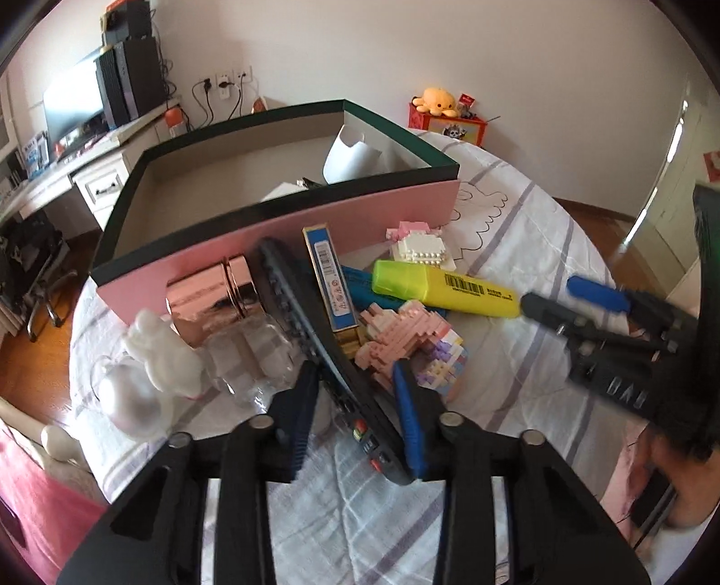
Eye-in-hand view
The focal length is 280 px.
Judging from the image, how far is point x=217, y=467 from the box at x=287, y=229 (centimeters)? Leave out the unit. -> 13.9
I want the depth gap: how far behind point x=347, y=271 is point x=479, y=113 (centimeters)? Leave out the unit. -> 99.0
Which is nearer to us in this shot, point x=169, y=304 or point x=169, y=113? -> point x=169, y=304
